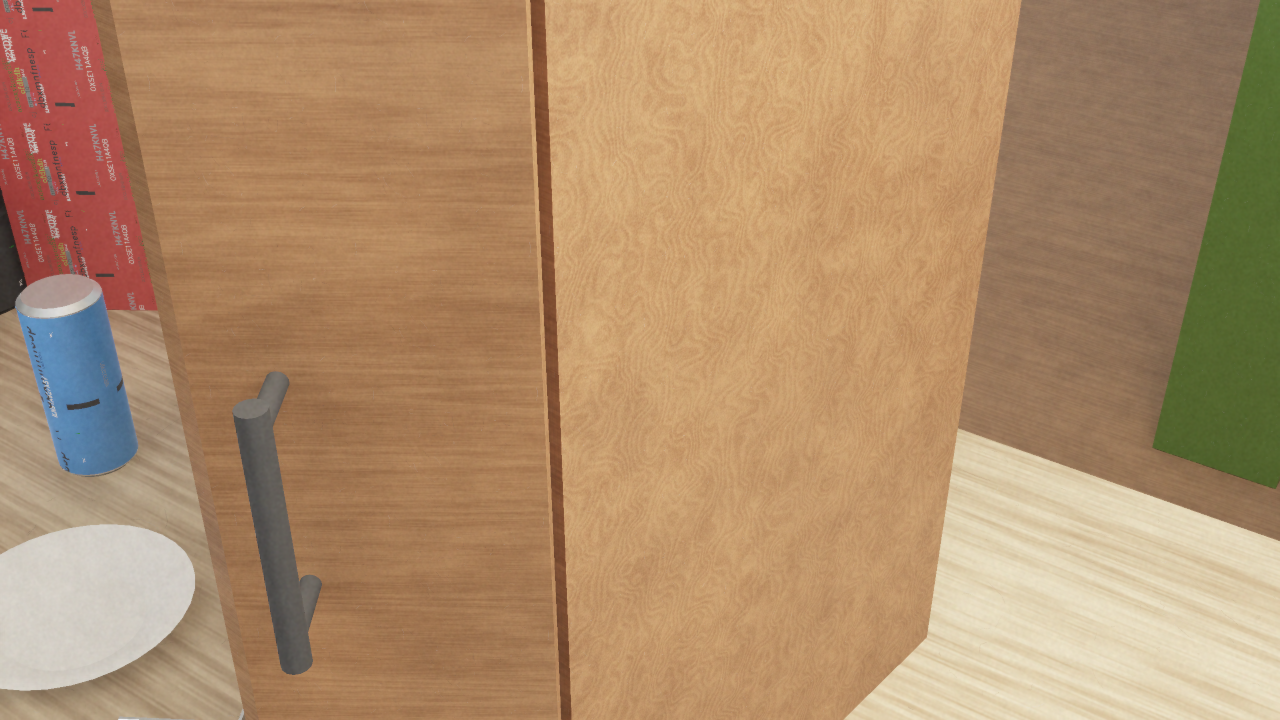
Camera-to-can seen at (x=78, y=374) range?

Estimated at 92.4cm.

Not the pixel distance, the real one: how far is the can seen at (x=78, y=374) from the plate seen at (x=87, y=603)?

Estimated: 15.6cm.

From the camera's point of view, is the spot at pixel (x=1174, y=530) more than 60cm away?

yes

the depth at the plate seen at (x=87, y=603)?

Estimated at 85.9cm.

I want to know how far the spot at pixel (x=64, y=546) is from the camera.

That's 88.5cm.

What depth does the camera see the spot at pixel (x=77, y=488) at?

Its depth is about 96.1cm.

Give me the range from the camera to the spot at pixel (x=753, y=41).

Around 48.9cm.

